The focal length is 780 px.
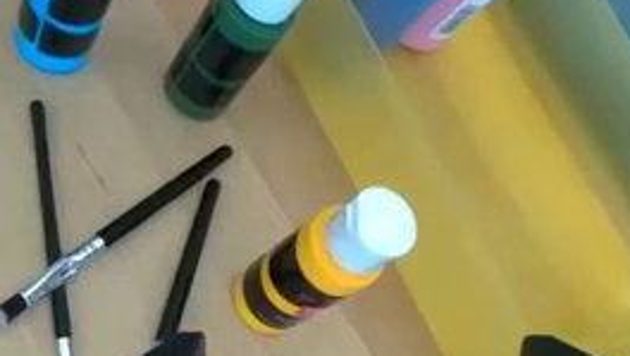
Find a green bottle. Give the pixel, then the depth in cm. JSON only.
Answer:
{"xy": [235, 27], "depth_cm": 31.8}

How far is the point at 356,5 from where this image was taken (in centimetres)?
39.1

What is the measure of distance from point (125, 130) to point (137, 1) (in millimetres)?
73

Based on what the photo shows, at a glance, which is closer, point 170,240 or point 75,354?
point 75,354

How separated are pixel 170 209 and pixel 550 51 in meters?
0.276

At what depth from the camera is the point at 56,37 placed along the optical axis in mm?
323

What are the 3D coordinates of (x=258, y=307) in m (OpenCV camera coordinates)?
(-0.024, 0.055, 0.327)

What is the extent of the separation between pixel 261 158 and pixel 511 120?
0.592 ft

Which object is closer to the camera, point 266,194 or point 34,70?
point 34,70

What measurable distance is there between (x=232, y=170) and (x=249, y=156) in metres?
0.013

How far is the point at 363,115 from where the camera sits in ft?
1.238

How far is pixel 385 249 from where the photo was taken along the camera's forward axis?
272mm

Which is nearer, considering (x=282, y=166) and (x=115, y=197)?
(x=115, y=197)

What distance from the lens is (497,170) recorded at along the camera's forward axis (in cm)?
46.0

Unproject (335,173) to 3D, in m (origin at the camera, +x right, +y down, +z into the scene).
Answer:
(0.010, -0.002, 0.401)

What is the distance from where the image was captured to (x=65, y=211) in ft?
1.064

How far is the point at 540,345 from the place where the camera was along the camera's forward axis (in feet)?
0.330

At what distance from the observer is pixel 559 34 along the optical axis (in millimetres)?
490
